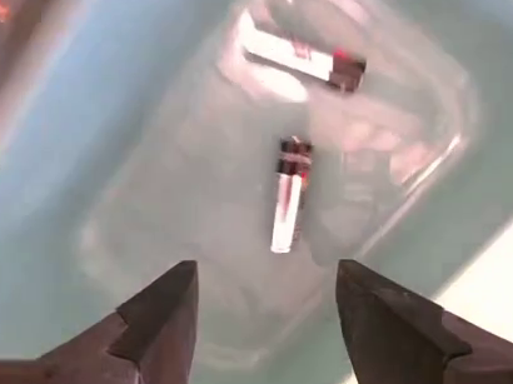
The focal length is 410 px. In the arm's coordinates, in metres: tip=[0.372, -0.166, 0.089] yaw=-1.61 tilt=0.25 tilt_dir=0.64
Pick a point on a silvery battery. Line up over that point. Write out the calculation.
Silvery battery: at (288, 197)
Spot straight below the gripper: (276, 223)
Error right in the picture ≈ 0.006 m
Error up in the picture ≈ 0.012 m
Picture right, in the arm's axes = (cos(yaw), sin(yaw)) = (cos(-1.61), sin(-1.61)) = (-0.039, -0.999)
Picture up, in the arm's axes = (-sin(yaw), cos(yaw)) = (0.999, -0.039)
Move = error right * picture right + error up * picture up = 0.006 * (-0.039, -0.999) + 0.012 * (0.999, -0.039) = (0.012, -0.006) m
Goal = tip + move = (0.372, -0.166) + (0.012, -0.006) = (0.384, -0.172) m
Length of the move = sqrt(0.012^2 + (-0.006)^2) = 0.013 m
Lined up already (within 0.02 m)? 0.013 < 0.02, so yes
